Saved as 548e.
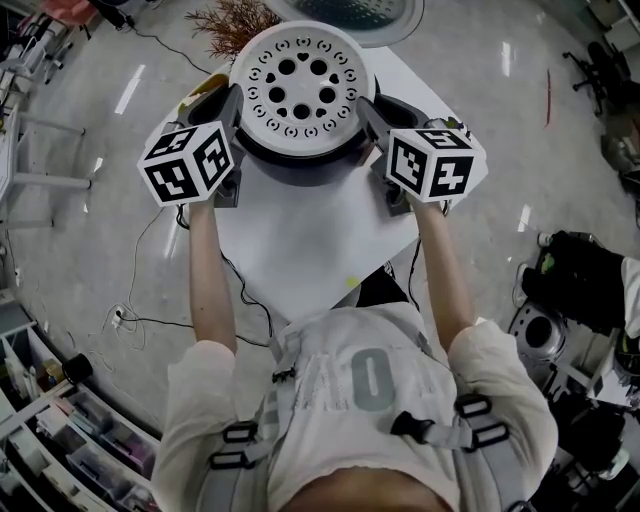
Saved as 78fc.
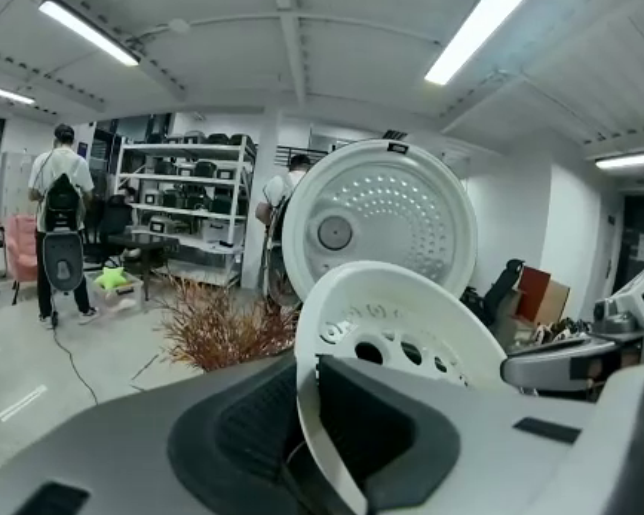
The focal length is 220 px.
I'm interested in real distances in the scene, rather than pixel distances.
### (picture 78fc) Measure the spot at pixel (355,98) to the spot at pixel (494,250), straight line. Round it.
about 10 feet

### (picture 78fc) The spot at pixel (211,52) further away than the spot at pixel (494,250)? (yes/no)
no

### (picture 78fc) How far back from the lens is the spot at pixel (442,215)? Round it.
about 1 foot

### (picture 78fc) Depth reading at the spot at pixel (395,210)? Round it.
about 1 foot

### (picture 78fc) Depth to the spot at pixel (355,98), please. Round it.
about 9 feet

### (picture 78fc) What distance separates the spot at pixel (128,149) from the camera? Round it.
about 8 feet

